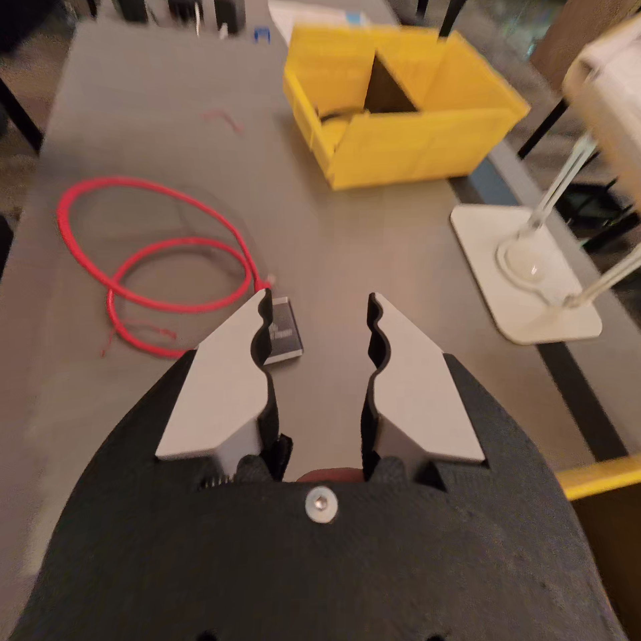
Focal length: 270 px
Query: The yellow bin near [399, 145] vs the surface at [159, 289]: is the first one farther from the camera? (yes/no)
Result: Yes.
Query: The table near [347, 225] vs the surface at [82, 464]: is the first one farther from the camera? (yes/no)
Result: Yes.
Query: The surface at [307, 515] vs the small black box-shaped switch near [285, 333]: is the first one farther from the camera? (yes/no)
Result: No.
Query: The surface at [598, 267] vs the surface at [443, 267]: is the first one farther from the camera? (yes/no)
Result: Yes.
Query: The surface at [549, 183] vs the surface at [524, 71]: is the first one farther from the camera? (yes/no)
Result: No.
